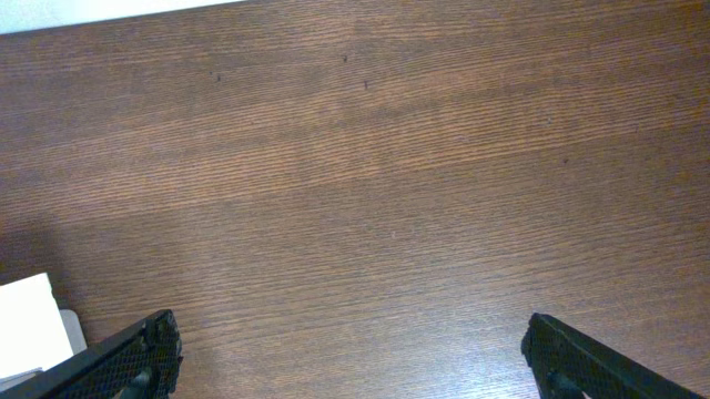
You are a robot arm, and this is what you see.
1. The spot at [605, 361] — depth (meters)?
About 0.068 m
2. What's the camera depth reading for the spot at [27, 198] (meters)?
About 0.264 m
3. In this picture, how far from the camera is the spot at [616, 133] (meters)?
About 0.273 m
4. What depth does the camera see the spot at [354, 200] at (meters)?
About 0.268 m
